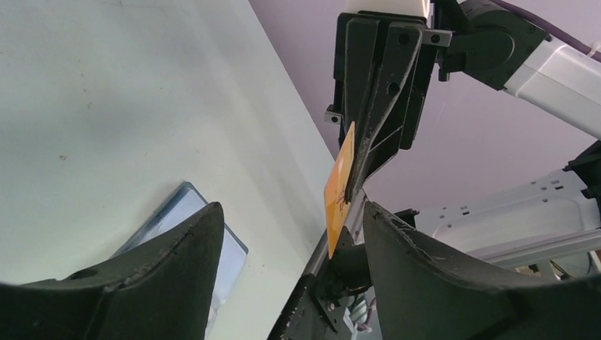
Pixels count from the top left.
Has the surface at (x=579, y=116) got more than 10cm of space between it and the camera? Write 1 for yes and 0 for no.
1
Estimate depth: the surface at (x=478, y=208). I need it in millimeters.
435mm.
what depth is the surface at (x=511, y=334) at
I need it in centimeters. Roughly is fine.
5cm.
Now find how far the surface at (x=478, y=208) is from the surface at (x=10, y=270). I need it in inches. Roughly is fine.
19in.
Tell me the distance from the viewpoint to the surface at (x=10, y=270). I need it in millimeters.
197mm.
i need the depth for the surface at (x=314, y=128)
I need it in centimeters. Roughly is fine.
72cm.
